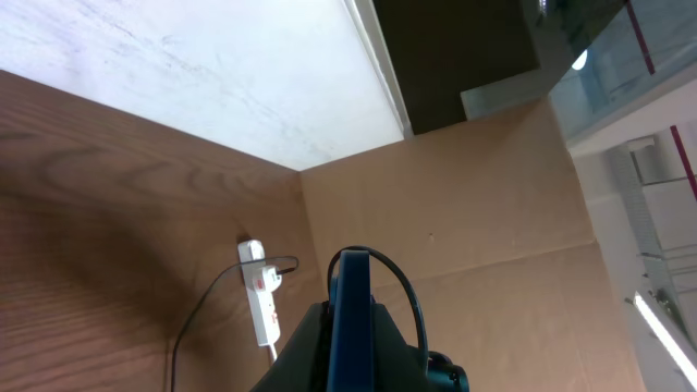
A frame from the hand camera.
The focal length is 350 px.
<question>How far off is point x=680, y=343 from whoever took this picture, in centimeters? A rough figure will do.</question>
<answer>250 cm</answer>
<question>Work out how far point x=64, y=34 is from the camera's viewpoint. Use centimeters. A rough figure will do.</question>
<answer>35 cm</answer>
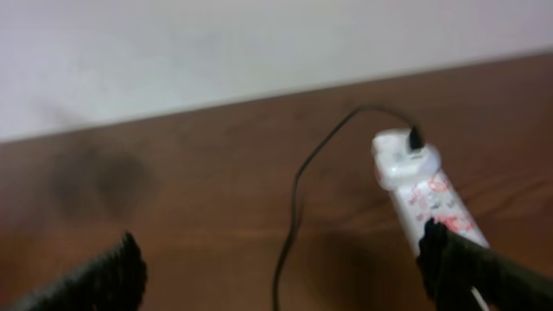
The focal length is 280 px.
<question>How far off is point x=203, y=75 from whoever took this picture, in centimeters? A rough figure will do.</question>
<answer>59 cm</answer>
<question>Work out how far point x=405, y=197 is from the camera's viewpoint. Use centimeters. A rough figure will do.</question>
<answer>33 cm</answer>
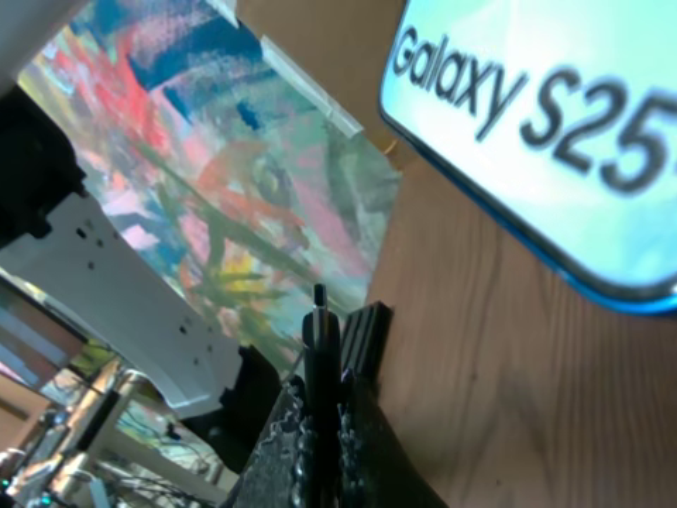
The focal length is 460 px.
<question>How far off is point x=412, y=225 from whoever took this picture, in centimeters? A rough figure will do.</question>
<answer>69 cm</answer>
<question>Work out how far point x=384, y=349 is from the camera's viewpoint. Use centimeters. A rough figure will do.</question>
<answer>54 cm</answer>
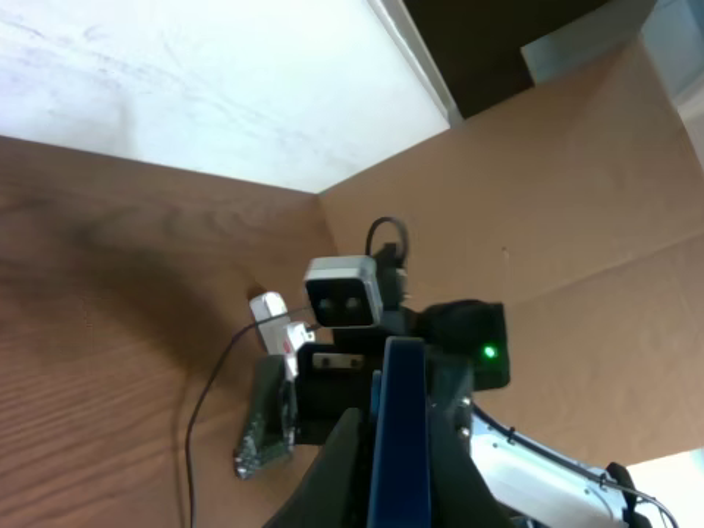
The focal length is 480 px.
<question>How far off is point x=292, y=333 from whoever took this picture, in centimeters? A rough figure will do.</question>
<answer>71 cm</answer>
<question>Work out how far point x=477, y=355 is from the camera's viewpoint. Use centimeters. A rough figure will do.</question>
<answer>36 cm</answer>
